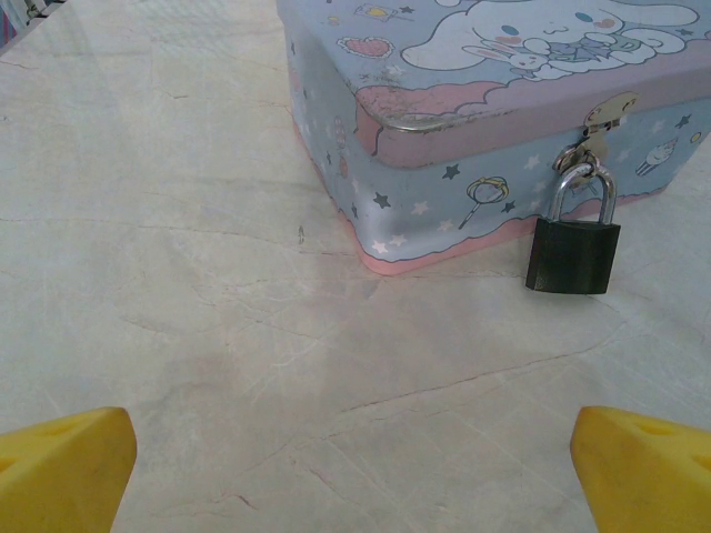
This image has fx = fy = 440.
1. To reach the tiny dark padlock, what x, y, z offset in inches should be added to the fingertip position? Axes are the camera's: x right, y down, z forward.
(3.3, -1.6, 2.9)
